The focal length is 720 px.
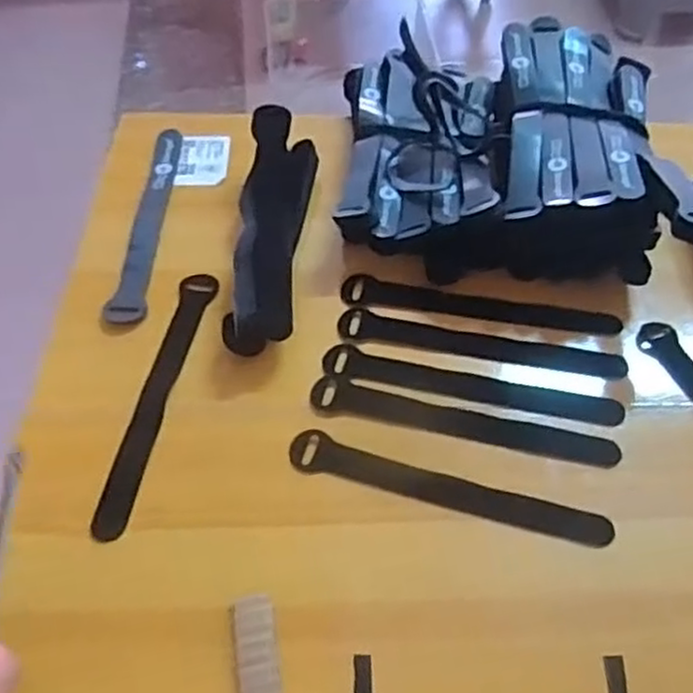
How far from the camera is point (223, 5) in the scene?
1.58 meters

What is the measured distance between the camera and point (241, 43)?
1522mm

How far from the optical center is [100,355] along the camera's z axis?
489 millimetres

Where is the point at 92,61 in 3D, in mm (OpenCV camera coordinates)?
(-542, -617, 1751)

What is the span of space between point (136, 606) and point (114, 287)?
22.1 cm

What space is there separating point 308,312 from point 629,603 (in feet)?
0.90

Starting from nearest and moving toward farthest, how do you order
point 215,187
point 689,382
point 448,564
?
point 448,564, point 689,382, point 215,187

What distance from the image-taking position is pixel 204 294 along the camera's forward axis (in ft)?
1.72

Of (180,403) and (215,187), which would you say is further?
(215,187)

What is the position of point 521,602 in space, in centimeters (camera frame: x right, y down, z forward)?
(9.7, 14.1, 37.6)

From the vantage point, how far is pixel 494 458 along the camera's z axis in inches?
17.03

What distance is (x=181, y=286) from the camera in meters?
0.53

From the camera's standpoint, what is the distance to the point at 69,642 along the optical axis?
39.5cm

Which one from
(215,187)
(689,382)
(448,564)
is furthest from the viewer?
(215,187)

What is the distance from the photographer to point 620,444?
0.43 metres

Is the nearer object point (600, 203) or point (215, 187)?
point (600, 203)

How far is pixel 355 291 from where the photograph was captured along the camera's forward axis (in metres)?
0.52

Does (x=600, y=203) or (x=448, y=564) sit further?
(x=600, y=203)

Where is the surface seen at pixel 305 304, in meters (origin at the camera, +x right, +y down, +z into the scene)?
(-0.024, -0.025, 0.505)

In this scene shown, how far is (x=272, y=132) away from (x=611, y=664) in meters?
0.43

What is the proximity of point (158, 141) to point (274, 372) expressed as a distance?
0.25 metres

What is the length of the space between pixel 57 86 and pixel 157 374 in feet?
4.89

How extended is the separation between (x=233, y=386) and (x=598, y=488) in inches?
9.38
